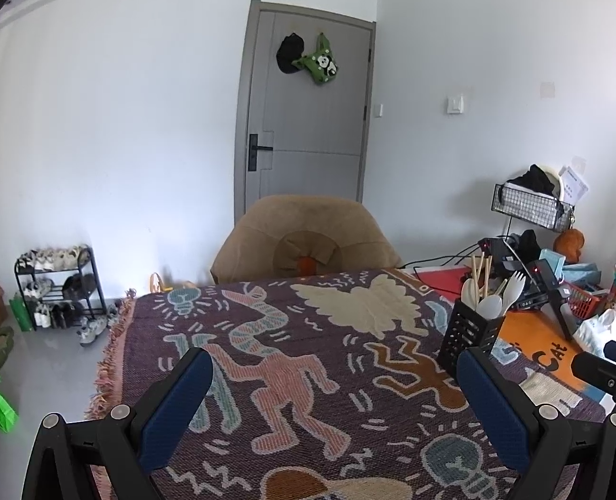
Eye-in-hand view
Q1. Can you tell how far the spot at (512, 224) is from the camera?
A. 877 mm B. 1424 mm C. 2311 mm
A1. A

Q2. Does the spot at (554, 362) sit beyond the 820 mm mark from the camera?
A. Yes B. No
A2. B

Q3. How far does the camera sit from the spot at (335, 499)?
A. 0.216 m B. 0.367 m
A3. A

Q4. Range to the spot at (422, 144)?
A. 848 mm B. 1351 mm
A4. B

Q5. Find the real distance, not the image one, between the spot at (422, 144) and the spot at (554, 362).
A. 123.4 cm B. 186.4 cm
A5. A

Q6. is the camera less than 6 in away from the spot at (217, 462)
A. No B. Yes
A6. A

